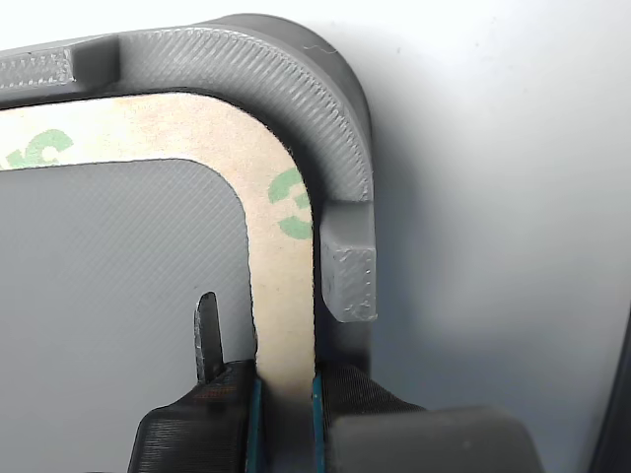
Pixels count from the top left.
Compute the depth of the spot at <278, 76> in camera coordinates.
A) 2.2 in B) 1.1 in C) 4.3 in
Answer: C) 4.3 in
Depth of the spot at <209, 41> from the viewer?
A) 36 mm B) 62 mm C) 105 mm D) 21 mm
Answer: C) 105 mm
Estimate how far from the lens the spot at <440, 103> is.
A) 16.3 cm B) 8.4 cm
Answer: A) 16.3 cm
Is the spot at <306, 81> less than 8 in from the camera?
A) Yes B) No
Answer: A) Yes
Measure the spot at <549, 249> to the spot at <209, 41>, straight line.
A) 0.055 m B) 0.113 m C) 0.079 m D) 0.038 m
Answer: B) 0.113 m
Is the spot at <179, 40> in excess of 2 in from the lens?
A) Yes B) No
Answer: A) Yes
